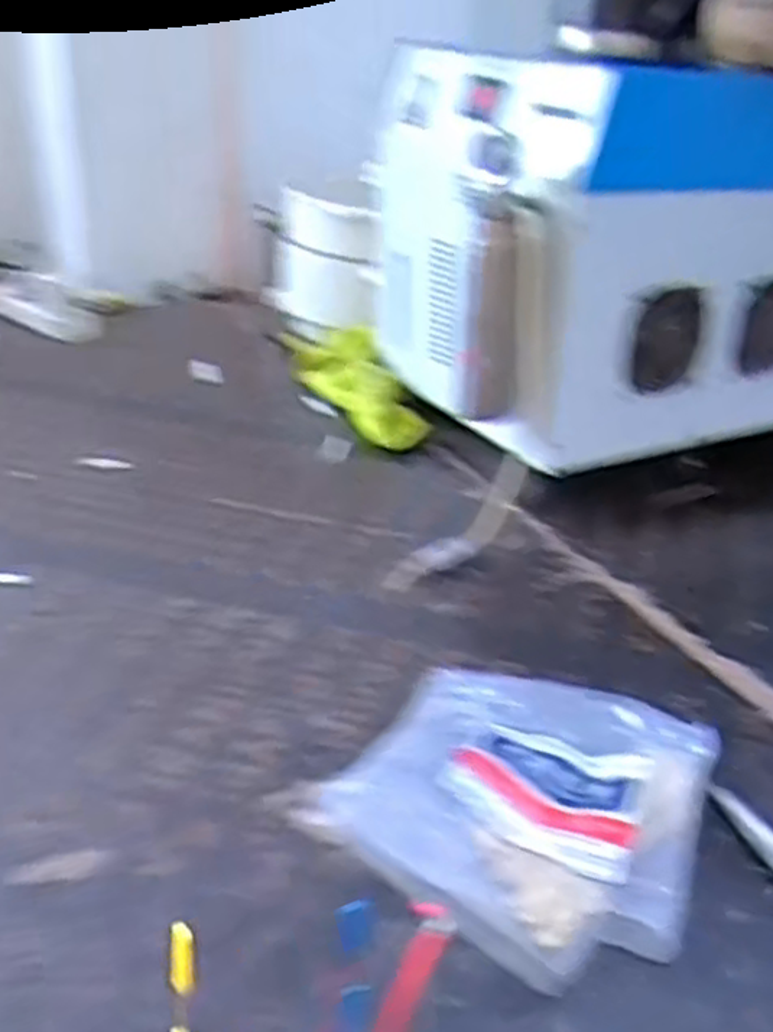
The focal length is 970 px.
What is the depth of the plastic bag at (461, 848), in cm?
60.2
